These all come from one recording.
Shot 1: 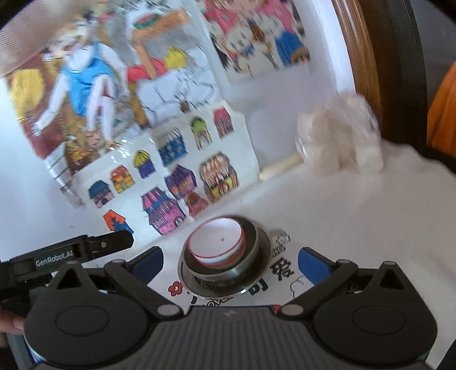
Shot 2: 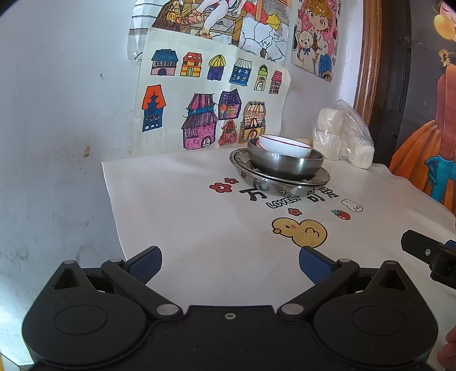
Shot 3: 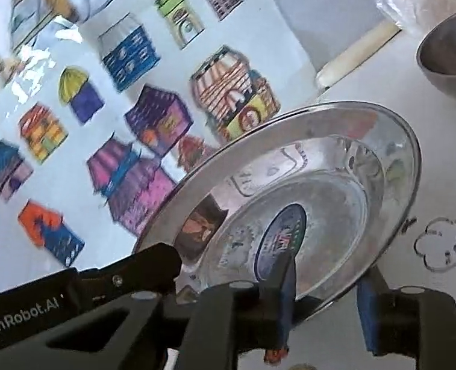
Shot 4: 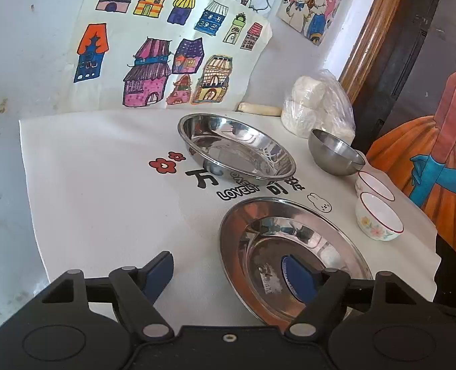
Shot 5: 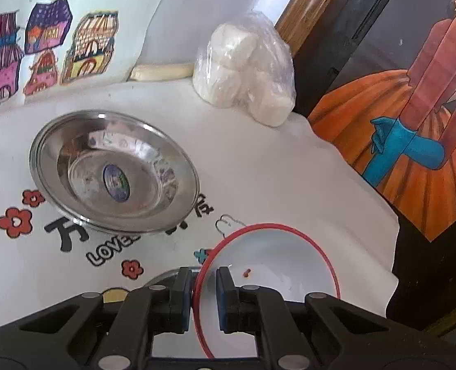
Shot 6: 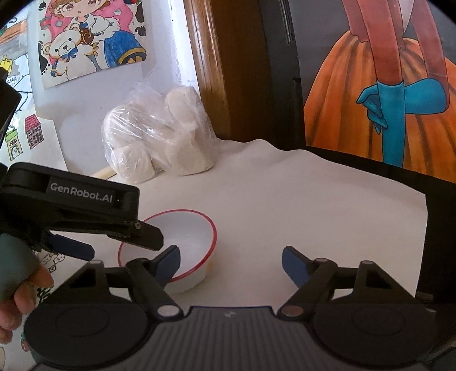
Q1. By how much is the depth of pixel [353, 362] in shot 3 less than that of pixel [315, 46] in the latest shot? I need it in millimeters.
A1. 180 mm.

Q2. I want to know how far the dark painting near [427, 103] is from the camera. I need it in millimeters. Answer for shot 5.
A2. 711 mm.

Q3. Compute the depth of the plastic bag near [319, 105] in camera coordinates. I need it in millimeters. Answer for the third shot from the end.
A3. 525 mm.

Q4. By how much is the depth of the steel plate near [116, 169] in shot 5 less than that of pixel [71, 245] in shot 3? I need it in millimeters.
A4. 154 mm.

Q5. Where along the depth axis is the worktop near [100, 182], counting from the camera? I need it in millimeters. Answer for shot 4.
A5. 209 mm.

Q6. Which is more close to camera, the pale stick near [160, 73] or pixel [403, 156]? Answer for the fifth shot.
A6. The pale stick near [160, 73].

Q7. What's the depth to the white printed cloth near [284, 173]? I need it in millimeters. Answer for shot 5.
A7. 467 mm.

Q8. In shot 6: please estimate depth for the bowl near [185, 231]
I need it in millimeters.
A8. 192 mm.

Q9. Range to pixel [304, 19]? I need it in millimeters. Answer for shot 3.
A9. 467 mm.

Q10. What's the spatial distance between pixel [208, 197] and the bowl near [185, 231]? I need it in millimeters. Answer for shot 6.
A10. 90 mm.

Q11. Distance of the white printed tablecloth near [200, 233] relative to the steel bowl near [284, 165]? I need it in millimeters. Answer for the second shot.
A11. 150 mm.

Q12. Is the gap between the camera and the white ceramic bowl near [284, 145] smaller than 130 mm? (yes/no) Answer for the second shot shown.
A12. No.

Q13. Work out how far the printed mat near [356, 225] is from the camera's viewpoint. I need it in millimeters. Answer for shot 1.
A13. 305 mm.

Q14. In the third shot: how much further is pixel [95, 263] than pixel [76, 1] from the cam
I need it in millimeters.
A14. 72 mm.

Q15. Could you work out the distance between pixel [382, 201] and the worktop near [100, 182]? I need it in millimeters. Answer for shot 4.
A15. 388 mm.

